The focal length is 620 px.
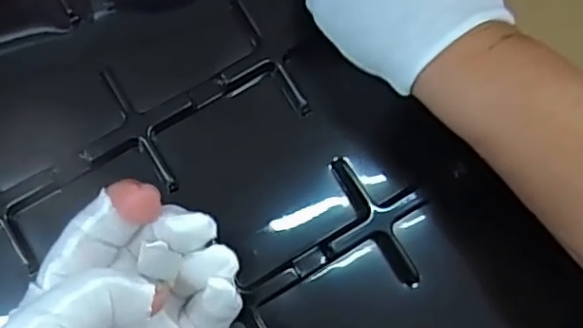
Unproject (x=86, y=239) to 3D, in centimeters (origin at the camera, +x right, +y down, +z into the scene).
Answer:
(-8.1, 3.0, 23.5)

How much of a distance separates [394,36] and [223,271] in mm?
129

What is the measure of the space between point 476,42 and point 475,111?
29 mm

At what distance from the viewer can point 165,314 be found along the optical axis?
25.3 cm

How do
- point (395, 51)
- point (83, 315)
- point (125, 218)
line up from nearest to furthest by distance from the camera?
point (83, 315), point (125, 218), point (395, 51)

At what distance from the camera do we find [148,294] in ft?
0.71

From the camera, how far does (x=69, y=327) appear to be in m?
0.20

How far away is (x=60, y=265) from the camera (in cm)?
23.1

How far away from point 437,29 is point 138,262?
159 millimetres

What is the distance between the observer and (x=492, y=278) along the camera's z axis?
15.13 inches

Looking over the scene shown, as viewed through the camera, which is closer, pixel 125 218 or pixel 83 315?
pixel 83 315

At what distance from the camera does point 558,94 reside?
0.864 ft

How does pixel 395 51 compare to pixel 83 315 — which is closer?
pixel 83 315

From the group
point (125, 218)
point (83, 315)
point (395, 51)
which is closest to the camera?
point (83, 315)

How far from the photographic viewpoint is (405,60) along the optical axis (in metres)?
0.28

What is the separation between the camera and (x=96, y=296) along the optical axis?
0.20 meters

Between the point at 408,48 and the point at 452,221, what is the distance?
13.1 cm

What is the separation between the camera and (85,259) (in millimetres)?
236

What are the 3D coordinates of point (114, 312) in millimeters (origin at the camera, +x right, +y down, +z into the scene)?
(-62, 52, 209)

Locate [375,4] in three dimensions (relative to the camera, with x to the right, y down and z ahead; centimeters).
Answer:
(3.6, -7.0, 28.5)

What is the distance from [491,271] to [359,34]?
173 mm
